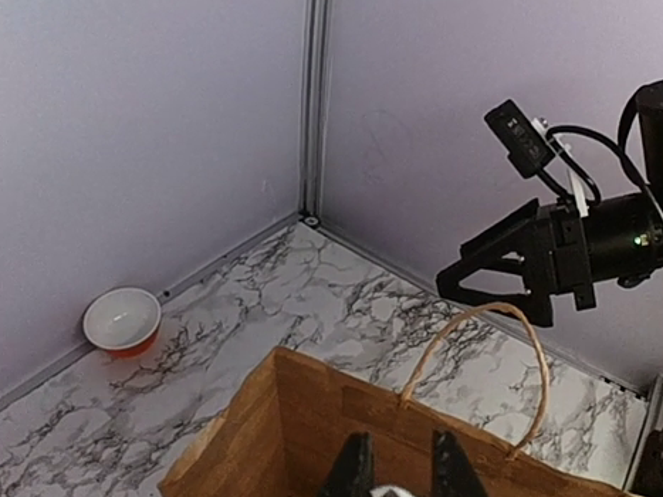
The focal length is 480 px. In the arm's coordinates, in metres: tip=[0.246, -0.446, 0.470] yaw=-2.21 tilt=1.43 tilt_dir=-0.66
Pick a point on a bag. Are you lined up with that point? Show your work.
Bag: at (251, 472)
Going straight down, the gripper lands: below the image
Offset right in the image ≈ -0.080 m
Offset up in the image ≈ 0.103 m
Image right, in the arm's axes = (cos(yaw), sin(yaw)) = (cos(-2.21), sin(-2.21)) = (-0.597, -0.803)
Image up, in the arm's axes = (-sin(yaw), cos(yaw)) = (0.803, -0.597)
Move = offset right × image right + offset up × image up = -0.080 × (-0.597, -0.803) + 0.103 × (0.803, -0.597) = (0.130, 0.003) m
Goal = tip + move = (0.246, -0.446) + (0.130, 0.003) = (0.376, -0.443) m
Distance to move = √(0.130² + 0.003²) = 0.130 m
Lined up (within 0.02 m)? 0.130 ≥ 0.02, so no
